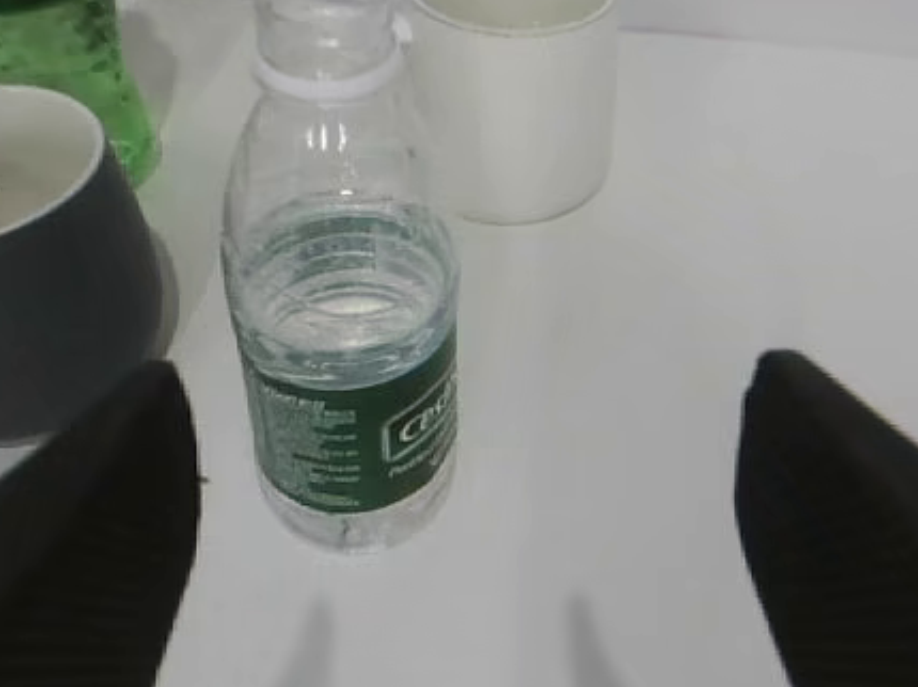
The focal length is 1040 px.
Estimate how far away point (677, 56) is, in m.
0.492
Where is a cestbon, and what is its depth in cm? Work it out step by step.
Location: (344, 308)
Edges: (224, 278), (449, 240)
Size in the image = sqrt((449 - 224)^2 + (278 - 240)^2) = 228 px
Physical size: about 5.2 cm
Distance from the camera = focal length * physical size / size in the image = 1040 * 5.2 / 228 = 23.7 cm
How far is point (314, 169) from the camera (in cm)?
22.1
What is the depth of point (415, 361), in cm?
24.7
